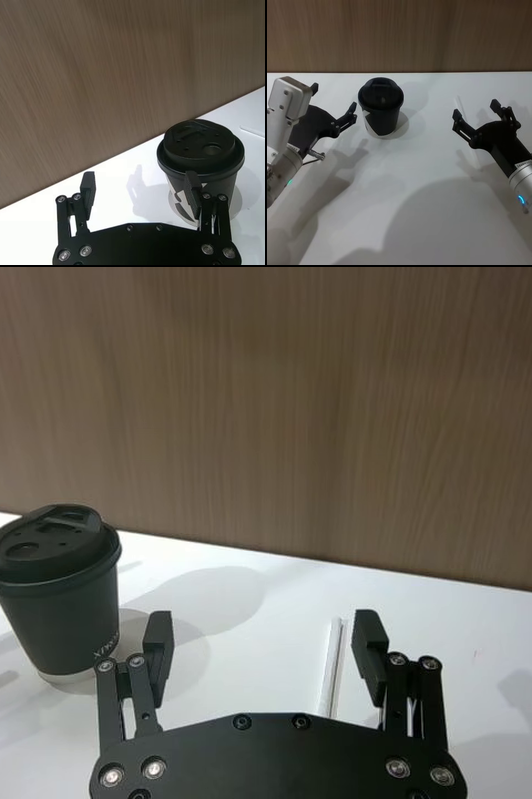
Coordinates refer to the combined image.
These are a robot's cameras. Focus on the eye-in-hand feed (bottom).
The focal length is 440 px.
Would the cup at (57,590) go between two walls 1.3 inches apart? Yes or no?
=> No.
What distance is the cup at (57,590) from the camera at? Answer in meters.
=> 0.257 meters.
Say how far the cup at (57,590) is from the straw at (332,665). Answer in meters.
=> 0.199 meters.
